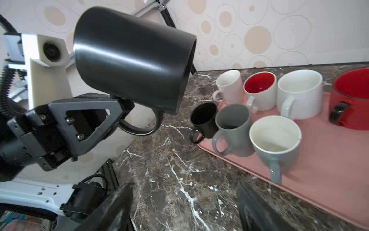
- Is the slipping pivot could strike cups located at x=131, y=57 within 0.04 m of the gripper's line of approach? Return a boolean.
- False
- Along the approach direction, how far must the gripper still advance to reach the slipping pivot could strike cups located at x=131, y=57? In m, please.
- 0.054 m
